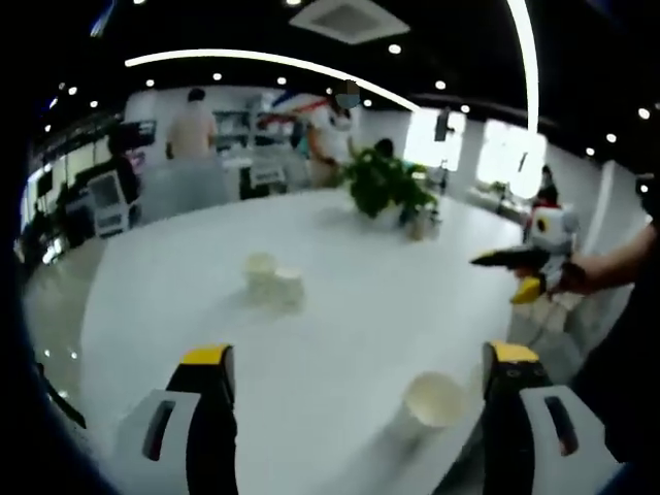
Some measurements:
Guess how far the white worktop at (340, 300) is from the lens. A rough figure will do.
464 millimeters

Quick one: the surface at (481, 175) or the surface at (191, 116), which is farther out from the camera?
the surface at (481, 175)

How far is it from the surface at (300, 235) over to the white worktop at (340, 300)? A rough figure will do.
341 millimeters

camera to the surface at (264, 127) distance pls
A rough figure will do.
4193 millimeters

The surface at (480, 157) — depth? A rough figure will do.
4349 millimeters

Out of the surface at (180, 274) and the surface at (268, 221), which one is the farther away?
the surface at (268, 221)

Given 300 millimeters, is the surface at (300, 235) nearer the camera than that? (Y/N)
N

